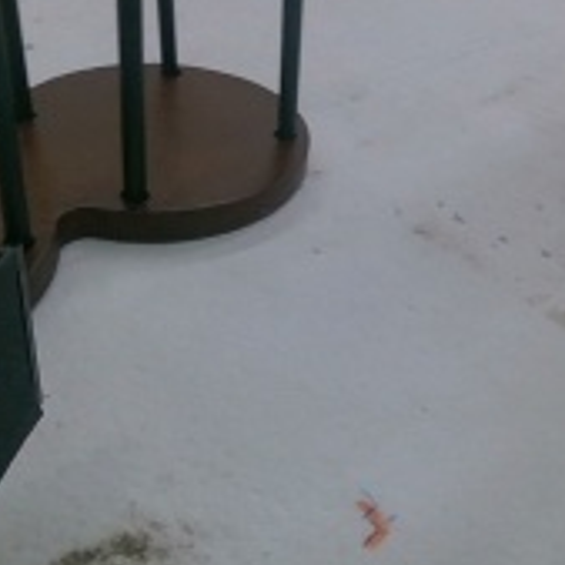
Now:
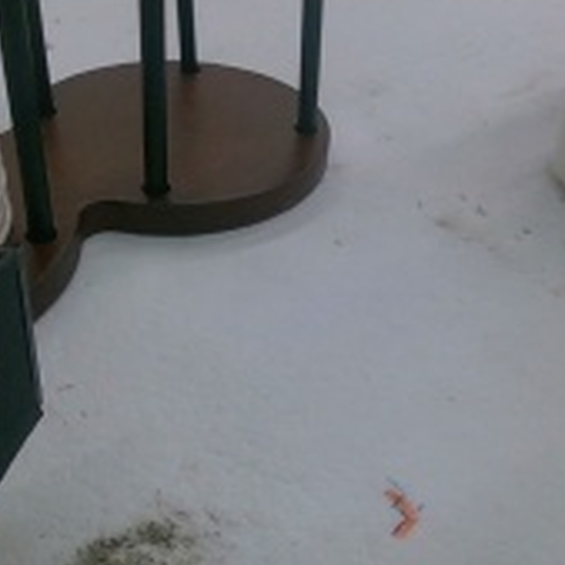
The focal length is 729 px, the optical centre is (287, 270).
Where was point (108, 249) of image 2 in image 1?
[85, 256]
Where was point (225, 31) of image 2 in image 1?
[207, 32]
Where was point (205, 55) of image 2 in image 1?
[186, 57]
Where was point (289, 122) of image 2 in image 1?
[269, 127]
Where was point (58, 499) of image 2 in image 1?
[32, 511]
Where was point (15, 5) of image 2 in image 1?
out of view
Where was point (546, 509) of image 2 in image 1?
[515, 520]
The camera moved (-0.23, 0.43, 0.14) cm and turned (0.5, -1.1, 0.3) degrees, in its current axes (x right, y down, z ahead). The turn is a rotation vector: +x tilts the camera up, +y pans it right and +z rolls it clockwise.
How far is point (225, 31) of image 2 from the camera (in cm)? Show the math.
Same point in image 1: (207, 32)
Lens distortion: small
Without the rotation = (207, 32) rotated by (-0.5, 1.1, -0.3) degrees = (220, 40)
Shift in y = 40 - 31 = 9 px, too small to triangulate
Depth by eye ~ 35.7 cm
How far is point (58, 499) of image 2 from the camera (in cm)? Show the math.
Same point in image 1: (32, 511)
Lens distortion: small
Without the rotation = (32, 511) rotated by (-0.5, 1.1, -0.3) degrees = (48, 518)
Shift in y = 518 - 499 = 19 px
Pixels from centre = 518 - 270 = 248 px
Depth = (focal length * move down - pixels from centre * move ahead) / shift = (729 * 0.43 - 248 * 0.14) / 19 = (313.47 - 34.72) / 19 = 278.75 / 19 = 14.7 cm
